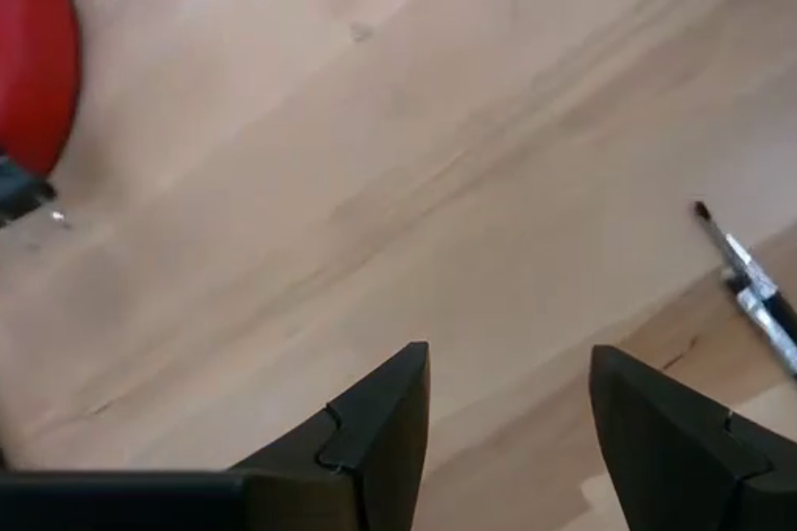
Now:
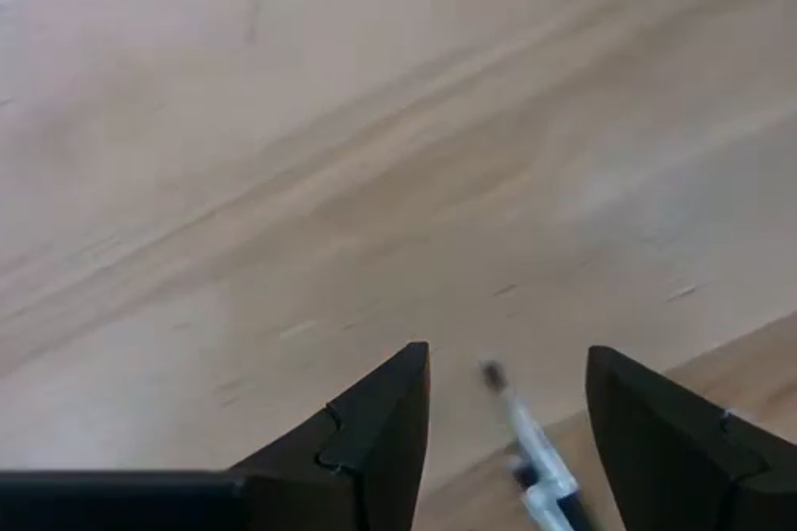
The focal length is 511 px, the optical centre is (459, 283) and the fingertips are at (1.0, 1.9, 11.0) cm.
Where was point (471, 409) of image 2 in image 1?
[686, 237]
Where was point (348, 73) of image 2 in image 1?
[578, 25]
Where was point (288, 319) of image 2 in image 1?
[558, 189]
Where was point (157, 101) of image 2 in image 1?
[459, 67]
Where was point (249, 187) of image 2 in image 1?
[522, 108]
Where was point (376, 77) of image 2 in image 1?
[596, 25]
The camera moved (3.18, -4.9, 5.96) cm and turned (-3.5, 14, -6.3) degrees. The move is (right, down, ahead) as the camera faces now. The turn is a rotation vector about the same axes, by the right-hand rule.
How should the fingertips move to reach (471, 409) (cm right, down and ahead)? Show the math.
Same point in image 1: (686, 237)
Lens distortion: small
Without the rotation = (686, 237) rotated by (3.5, -14, 6.3) degrees = (555, 227)
Disparity in y = 227 − 409 = -182 px
Pixels from centre = 227 − 283 = -56 px
Depth = (focal length × move down − pixels from centre × move ahead) / disparity = (511 × (-4.9) − (-56) × 5.96) / (-182) = (-2503.9 − (-333.76)) / (-182) = -2170.14 / (-182) = 11.9 cm
Right of the camera = (x − centre x) × depth / focal length = (471 − 459) × 11.9 / 511 = 0.3 cm
Down from the camera = (y − centre y) × depth / focal length = (409 − 283) × 11.9 / 511 = 2.9 cm
From the fingertips = (right, down, depth) − fingertips = (0.3, 2.9, 11.9) − (1.0, 1.9, 11.0) = (-0.7, 1.0, 0.9) cm
If I closed now, would that point be between the fingertips? maybe
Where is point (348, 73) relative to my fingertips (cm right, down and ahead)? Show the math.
Same point in image 1: (578, 25)
Lens distortion: small
Without the rotation = (578, 25) rotated by (3.5, -14, 6.3) degrees = (482, 2)
Disparity in x = 482 − 348 = 134 px
Pixels from centre = 482 − 459 = 23 px
Depth = (focal length × move right − pixels from centre × move ahead) / disparity = (511 × 3.18 − 23 × 5.96) / 134 = (1624.98 − 137.08) / 134 = 1487.9 / 134 = 11.1 cm
Right of the camera = (x − centre x) × depth / focal length = (348 − 459) × 11.1 / 511 = -2.4 cm
Down from the camera = (y − centre y) × depth / focal length = (73 − 283) × 11.1 / 511 = -4.6 cm
From the fingertips = (right, down, depth) − fingertips = (-2.4, -4.6, 11.1) − (1.0, 1.9, 11.0) = (-3.4, -6.5, 0.1) cm
If I closed now, would that point be between the fingertips? no
